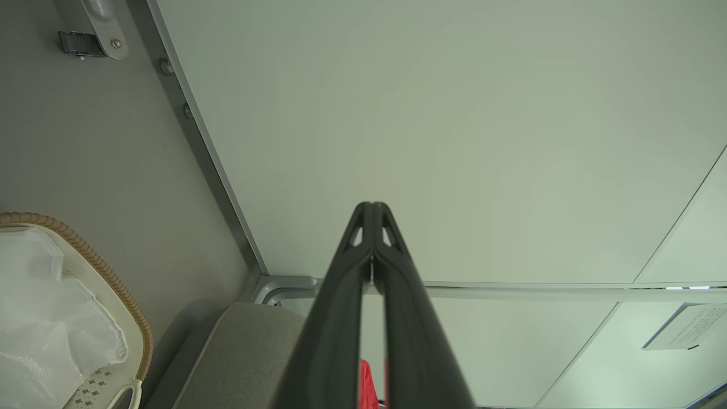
Question: Depth ordering question: point x=121, y=174 in front of point x=325, y=207 relative to the camera?
Answer: Yes.

Question: How far are point x=646, y=212 and point x=325, y=207 from each other? I need it in millimetres.
Answer: 762

Question: Let me know the depth of point x=201, y=262. I need it in millimetres.
Answer: 697

Question: Do you think point x=646, y=212 or point x=550, y=287 is closer to the camera?
Answer: point x=646, y=212

Question: Find the distance between point x=550, y=287 and point x=206, y=243. I need it in millimetres.
Answer: 975

Question: What distance separates point x=315, y=215 from the camera? I need it in millimetres.
Answer: 733

